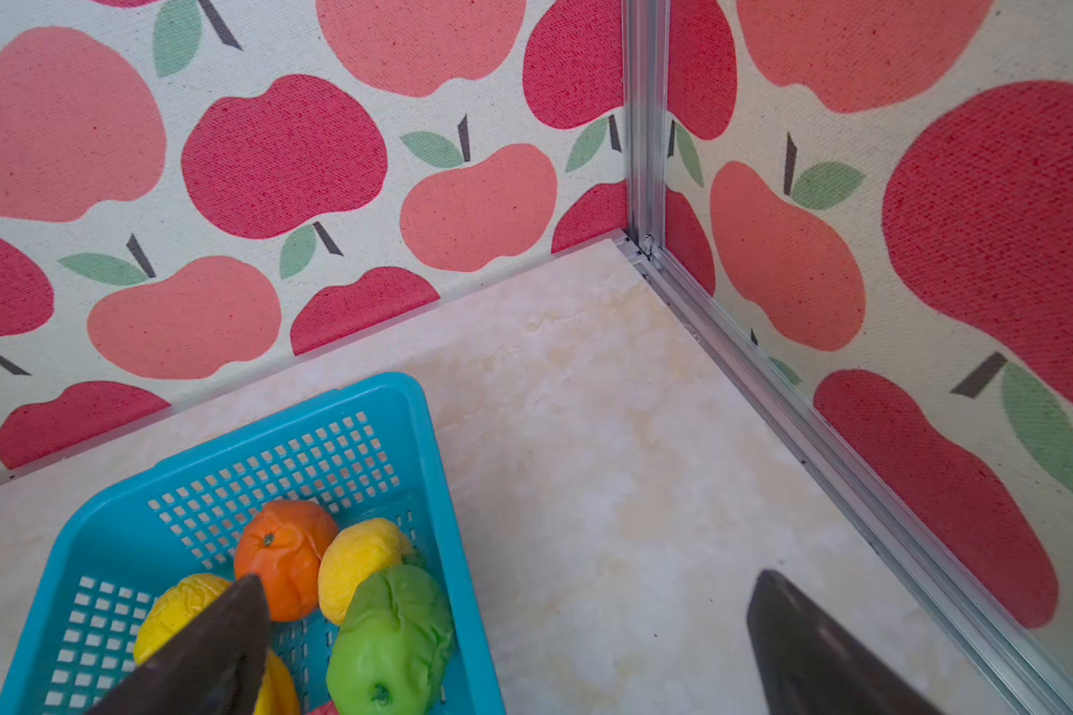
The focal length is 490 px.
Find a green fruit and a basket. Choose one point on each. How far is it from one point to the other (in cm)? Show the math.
Green fruit: pixel (393, 649), depth ≈ 24.8 cm
Basket: pixel (348, 453), depth ≈ 39.0 cm
Gap across the image ≈ 8.7 cm
Depth gap = 39.0 − 24.8 = 14.2 cm
Total distance = √(gap across the image² + depth gap²) = √(8.7² + 14.2²) = 16.7 cm
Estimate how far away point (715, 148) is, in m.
0.461
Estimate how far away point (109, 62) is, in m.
0.395
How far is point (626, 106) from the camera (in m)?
0.539
